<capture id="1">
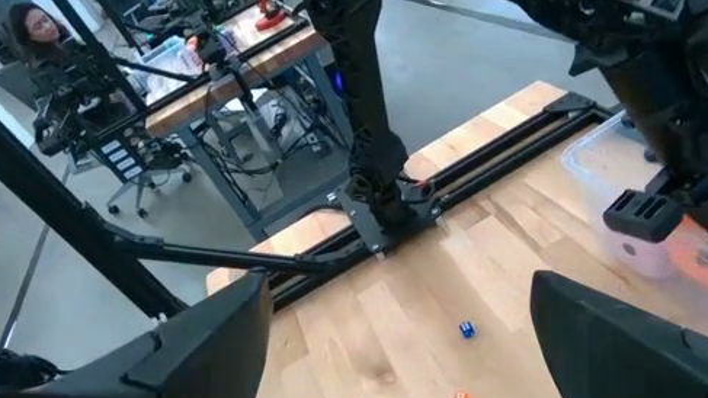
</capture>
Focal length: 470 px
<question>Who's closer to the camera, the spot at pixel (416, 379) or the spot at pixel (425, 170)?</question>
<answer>Going with the spot at pixel (416, 379).</answer>
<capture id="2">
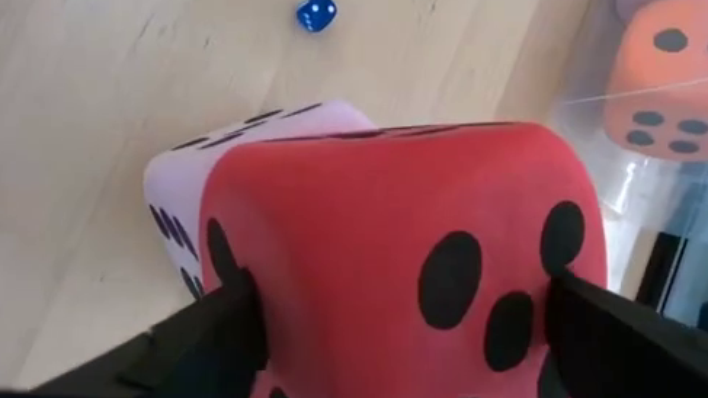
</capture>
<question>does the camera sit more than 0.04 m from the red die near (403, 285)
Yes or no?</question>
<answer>Yes.</answer>
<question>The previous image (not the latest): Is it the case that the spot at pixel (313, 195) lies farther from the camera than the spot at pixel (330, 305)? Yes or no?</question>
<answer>Yes.</answer>
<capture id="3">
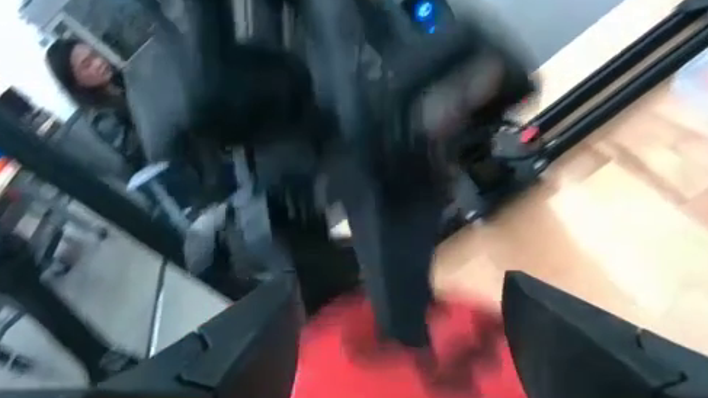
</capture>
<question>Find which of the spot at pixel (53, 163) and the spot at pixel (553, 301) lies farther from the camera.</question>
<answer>Farther: the spot at pixel (53, 163)</answer>
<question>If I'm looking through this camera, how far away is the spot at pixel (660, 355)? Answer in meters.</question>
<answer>Around 0.07 m.</answer>
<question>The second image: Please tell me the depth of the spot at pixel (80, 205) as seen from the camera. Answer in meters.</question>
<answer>It's about 0.18 m away.</answer>
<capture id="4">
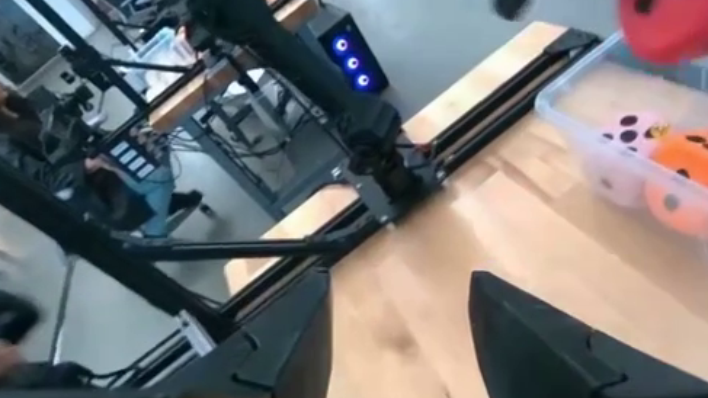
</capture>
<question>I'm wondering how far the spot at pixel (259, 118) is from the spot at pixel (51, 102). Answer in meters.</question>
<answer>Best guess: 1.32 m.</answer>
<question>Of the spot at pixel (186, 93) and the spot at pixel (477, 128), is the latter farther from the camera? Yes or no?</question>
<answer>No.</answer>
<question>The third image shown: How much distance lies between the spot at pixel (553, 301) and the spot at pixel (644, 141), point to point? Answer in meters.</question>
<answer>Looks like 0.56 m.</answer>
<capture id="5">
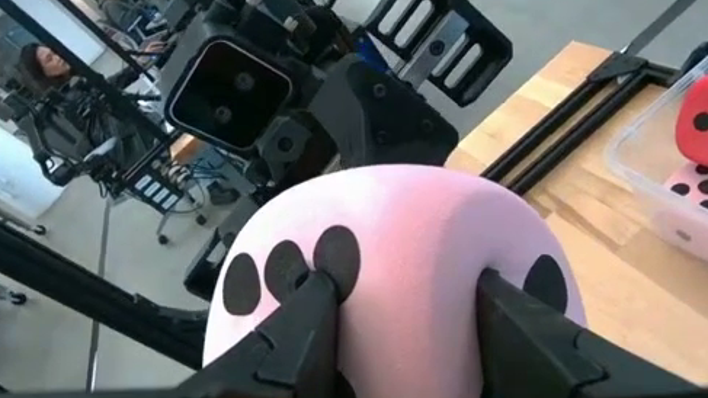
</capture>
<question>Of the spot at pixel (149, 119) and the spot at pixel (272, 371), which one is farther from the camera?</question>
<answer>The spot at pixel (149, 119) lies farther out.</answer>
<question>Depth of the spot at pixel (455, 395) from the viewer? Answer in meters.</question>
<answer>The depth is 0.09 m.</answer>
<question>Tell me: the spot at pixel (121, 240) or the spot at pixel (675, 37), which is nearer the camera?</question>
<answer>The spot at pixel (675, 37), by the look of it.</answer>
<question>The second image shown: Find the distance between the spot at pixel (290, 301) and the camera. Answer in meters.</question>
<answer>Depth: 0.08 m.</answer>
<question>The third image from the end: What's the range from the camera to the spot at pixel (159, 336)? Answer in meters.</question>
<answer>The camera is 2.71 m from the spot at pixel (159, 336).</answer>
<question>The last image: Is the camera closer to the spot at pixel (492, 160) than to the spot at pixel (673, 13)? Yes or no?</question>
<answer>Yes.</answer>
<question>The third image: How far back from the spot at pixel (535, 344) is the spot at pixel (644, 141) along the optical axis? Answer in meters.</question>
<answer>Looks like 0.46 m.</answer>
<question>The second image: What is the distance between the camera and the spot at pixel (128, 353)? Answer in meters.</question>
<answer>Roughly 0.07 m from the viewpoint.</answer>
